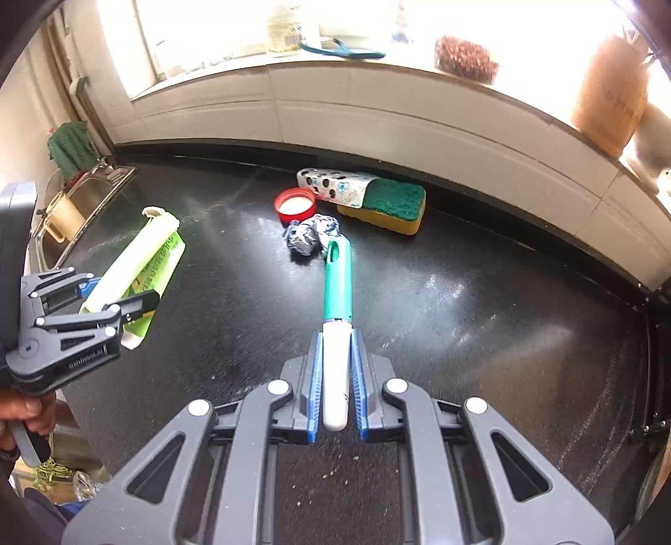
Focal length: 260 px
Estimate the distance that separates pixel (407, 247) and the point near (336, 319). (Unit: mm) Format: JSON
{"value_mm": 185}
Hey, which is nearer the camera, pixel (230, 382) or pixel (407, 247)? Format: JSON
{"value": "pixel (230, 382)"}
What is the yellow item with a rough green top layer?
A kitchen sponge
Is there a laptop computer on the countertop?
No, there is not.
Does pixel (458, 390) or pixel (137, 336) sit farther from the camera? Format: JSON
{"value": "pixel (458, 390)"}
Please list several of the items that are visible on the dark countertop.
Sponge, crumpled foil ball, red lid, green-and-white handled object, green packet
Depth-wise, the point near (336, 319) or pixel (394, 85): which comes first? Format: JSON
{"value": "point near (336, 319)"}
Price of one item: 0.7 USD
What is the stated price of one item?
The stated price of one item is 0.7 USD.
